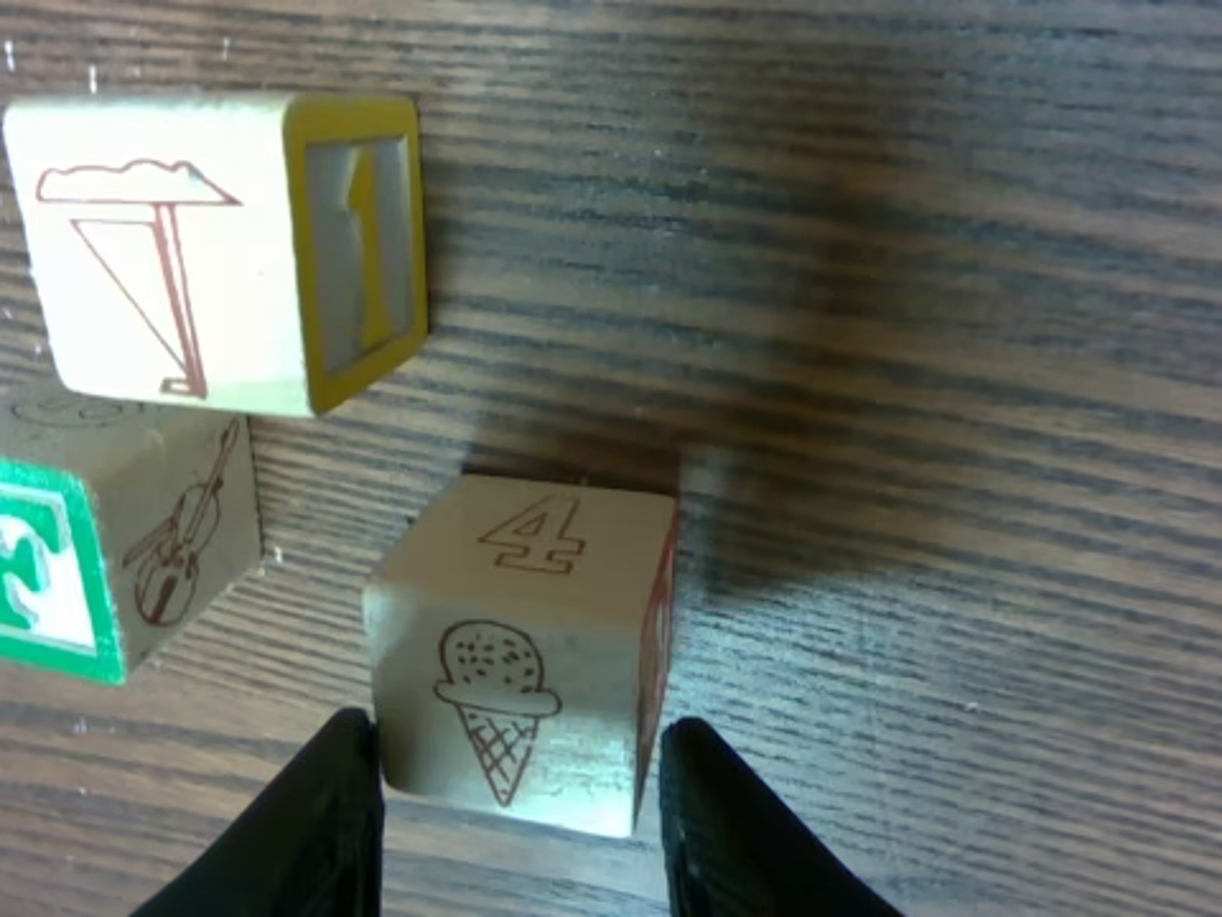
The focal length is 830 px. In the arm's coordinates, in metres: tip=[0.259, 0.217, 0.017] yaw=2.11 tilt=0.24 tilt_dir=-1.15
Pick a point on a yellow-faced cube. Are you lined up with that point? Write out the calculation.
Yellow-faced cube: pixel (207, 243)
Going straight down, the gripper lands at: (541, 758)
Error right in the image ≈ -0.031 m
Error up in the image ≈ 0.057 m
Image right, in the arm's axes = (cos(yaw), sin(yaw)) = (cos(2.11), sin(2.11)) = (-0.513, 0.858)
Image up, in the arm's axes = (-sin(yaw), cos(yaw)) = (-0.858, -0.513)
Move = error right × image right + error up × image up = -0.031 × (-0.513, 0.858) + 0.057 × (-0.858, -0.513) = (-0.033, -0.056) m
Goal = tip + move = (0.259, 0.217) + (-0.033, -0.056) = (0.226, 0.161) m
Distance to move = √((-0.033)² + (-0.056)²) = 0.065 m
Lined up (within 0.02 m)? 0.065 ≥ 0.02, so no
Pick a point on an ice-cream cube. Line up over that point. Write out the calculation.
Ice-cream cube: pixel (510, 625)
Going straight down, the gripper lands at: (541, 758)
Error right in the image ≈ -0.002 m
Error up in the image ≈ 0.020 m
Image right, in the arm's axes = (cos(yaw), sin(yaw)) = (cos(2.11), sin(2.11)) = (-0.513, 0.858)
Image up, in the arm's axes = (-sin(yaw), cos(yaw)) = (-0.858, -0.513)
Move = error right × image right + error up × image up = -0.002 × (-0.513, 0.858) + 0.020 × (-0.858, -0.513) = (-0.016, -0.012) m
Goal = tip + move = (0.259, 0.217) + (-0.016, -0.012) = (0.243, 0.205) m
Distance to move = √((-0.016)² + (-0.012)²) = 0.02000 m
Lined up to begin with (within 0.02 m)? 0.02000 ≥ 0.02, so no
